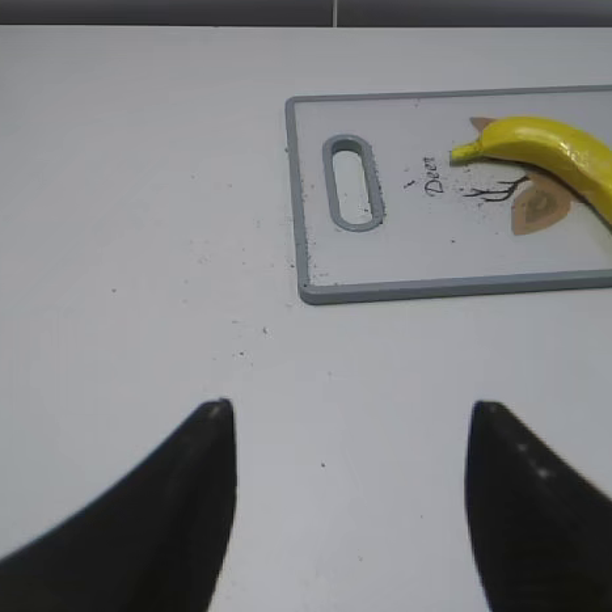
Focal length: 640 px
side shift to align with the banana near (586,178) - Right: 7.0 inches
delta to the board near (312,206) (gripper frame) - Left: 0.9 inches, then down: 2.0 inches, then forward: 14.3 inches
